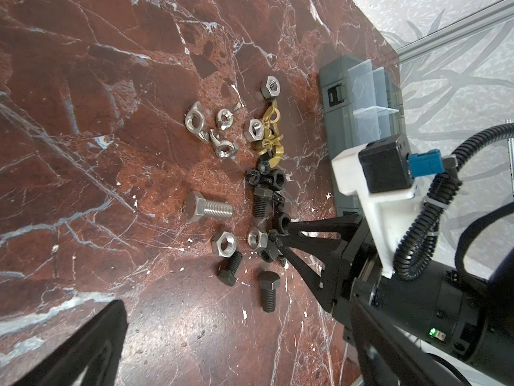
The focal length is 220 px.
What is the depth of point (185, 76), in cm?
22.4
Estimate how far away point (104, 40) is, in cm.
18.1
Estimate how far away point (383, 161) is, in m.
0.143
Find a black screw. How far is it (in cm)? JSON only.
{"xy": [227, 273], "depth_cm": 22.6}
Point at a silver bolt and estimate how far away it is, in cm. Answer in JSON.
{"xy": [199, 207], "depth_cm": 20.0}
